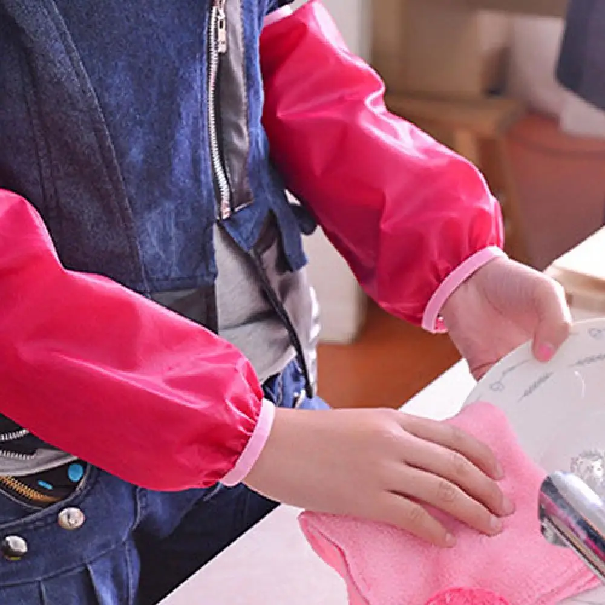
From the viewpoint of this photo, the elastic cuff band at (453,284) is 1103 millimeters away.
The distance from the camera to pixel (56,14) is 943 millimeters.
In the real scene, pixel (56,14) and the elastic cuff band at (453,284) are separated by 342 millimeters, point to point.
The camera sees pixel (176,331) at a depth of 935 millimeters.
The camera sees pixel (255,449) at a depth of 922 millimeters.
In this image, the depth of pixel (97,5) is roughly 960 millimeters.
